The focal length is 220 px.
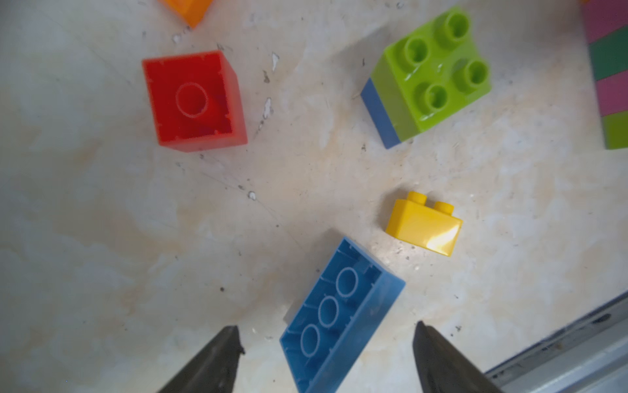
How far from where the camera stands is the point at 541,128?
0.397 ft

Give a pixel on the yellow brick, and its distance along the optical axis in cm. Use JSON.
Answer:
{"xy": [424, 225], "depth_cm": 10.6}

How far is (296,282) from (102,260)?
100 mm

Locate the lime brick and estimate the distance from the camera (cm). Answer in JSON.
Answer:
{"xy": [435, 71], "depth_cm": 7.7}

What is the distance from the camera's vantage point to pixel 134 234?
113 millimetres

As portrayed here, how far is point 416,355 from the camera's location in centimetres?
9.3

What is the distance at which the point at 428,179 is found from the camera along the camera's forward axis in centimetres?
12.0

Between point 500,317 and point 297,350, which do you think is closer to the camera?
point 297,350

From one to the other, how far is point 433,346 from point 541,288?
0.107m

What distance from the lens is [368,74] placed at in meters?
0.112

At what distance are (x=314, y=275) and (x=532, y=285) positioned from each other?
0.428 ft

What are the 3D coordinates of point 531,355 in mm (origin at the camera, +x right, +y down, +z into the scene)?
(136, 89, 142)

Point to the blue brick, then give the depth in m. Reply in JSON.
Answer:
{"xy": [341, 312], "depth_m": 0.099}

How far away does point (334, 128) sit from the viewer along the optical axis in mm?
113

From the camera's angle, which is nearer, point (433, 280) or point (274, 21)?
point (274, 21)

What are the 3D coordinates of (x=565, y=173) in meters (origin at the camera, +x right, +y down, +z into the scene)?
(0.139, -0.019, 0.125)

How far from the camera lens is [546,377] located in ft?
0.459

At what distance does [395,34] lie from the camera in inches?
4.35

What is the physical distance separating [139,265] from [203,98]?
0.287 ft
